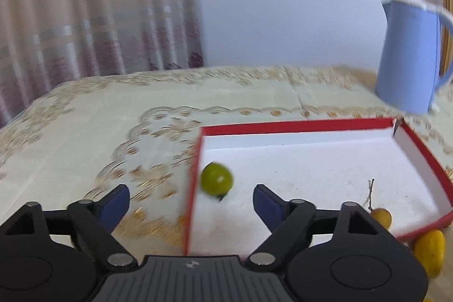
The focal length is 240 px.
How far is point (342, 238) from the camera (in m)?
0.062
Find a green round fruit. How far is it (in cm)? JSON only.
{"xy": [216, 177], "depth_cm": 24.7}
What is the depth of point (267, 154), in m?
0.306
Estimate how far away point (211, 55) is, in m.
1.338
